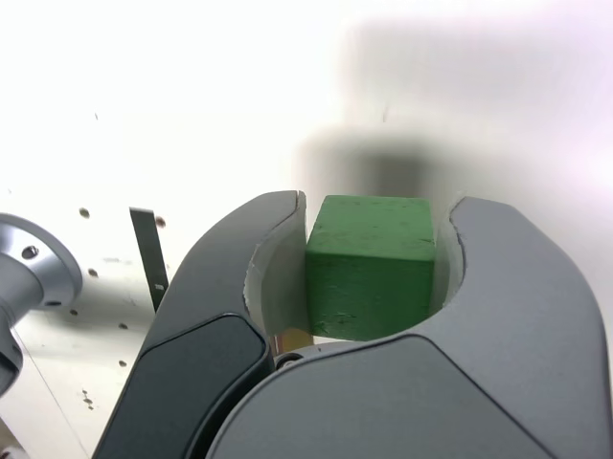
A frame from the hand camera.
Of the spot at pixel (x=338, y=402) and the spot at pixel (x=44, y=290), the spot at pixel (x=338, y=402) is higher.
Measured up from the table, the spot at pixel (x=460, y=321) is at 182 mm.
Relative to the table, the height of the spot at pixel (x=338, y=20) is 0 mm.
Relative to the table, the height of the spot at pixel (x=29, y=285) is 32 mm.
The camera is 228 mm above the table.
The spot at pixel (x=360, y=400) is 197 mm above the table.
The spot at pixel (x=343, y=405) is 198 mm above the table.
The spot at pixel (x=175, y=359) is 189 mm above the table.
